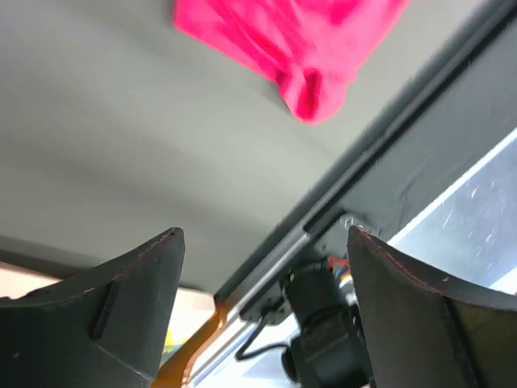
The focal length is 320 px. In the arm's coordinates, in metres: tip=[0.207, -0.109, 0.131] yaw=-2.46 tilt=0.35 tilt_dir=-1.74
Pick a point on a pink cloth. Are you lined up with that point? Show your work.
Pink cloth: at (309, 46)
Going straight down, the gripper lands at: (224, 129)
Gap right in the image ≈ 0.053 m
Gap up in the image ≈ 0.062 m
Image right, in the arm's axes = (cos(yaw), sin(yaw)) = (cos(-2.46), sin(-2.46)) = (-0.777, -0.630)
Image up, in the arm's axes = (-sin(yaw), cos(yaw)) = (0.630, -0.777)
Move = gap right × image right + gap up × image up = 0.053 × (-0.777, -0.630) + 0.062 × (0.630, -0.777) = (-0.002, -0.082) m
Goal = tip + move = (0.207, -0.109) + (-0.002, -0.082) = (0.205, -0.191) m
Distance to move = √((-0.002)² + (-0.082)²) = 0.082 m
Lined up (within 0.02 m)? 0.082 ≥ 0.02, so no
